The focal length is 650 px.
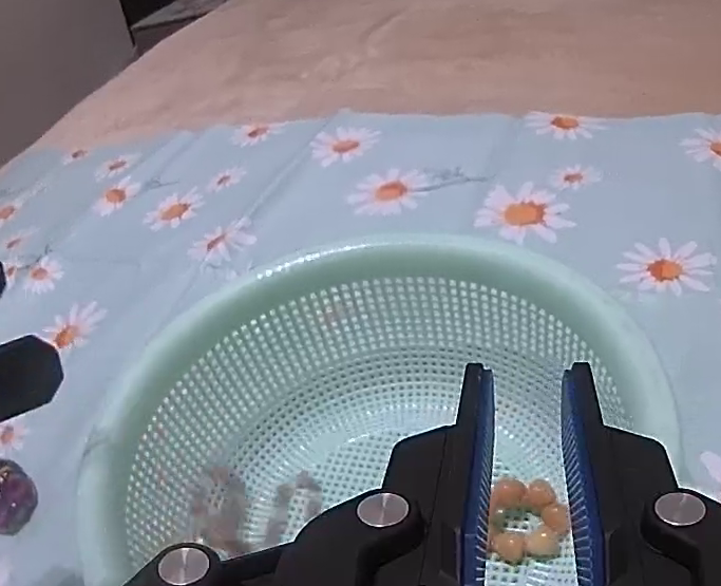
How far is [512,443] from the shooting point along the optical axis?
0.272 m

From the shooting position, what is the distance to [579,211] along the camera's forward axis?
38.8cm

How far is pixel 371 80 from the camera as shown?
664mm

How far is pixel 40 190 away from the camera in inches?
27.30

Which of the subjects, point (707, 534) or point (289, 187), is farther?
point (289, 187)

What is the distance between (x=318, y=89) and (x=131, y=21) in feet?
5.895

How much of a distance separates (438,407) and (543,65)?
429 mm

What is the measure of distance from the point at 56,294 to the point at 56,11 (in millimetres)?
1826

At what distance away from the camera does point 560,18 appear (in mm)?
700

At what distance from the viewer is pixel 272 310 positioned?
0.286 metres

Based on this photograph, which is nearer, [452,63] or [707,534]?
[707,534]

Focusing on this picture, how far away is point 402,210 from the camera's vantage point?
0.434 metres

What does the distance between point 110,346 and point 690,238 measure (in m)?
0.367

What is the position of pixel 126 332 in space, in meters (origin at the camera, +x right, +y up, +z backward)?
(-0.157, -0.028, -0.412)

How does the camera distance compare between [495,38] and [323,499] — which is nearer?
[323,499]

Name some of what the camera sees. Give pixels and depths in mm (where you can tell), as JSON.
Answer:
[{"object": "pinkish bead necklace", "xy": [221, 504]}, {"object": "purple bead ball", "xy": [4, 498], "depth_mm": 311}, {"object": "pale green perforated basket", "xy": [126, 398], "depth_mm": 245}, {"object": "orange bead bracelet", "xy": [527, 520]}]

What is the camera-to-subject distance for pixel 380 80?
0.657m

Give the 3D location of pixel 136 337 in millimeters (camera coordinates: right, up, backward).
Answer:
(-146, -30, -403)
